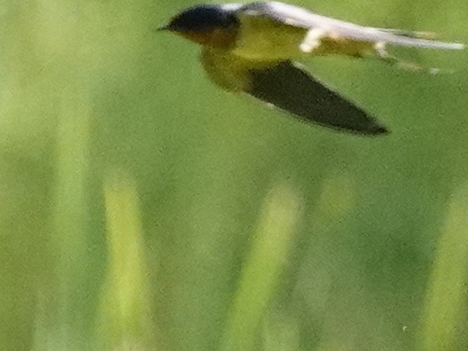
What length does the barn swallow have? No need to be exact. approx. 16 centimetres
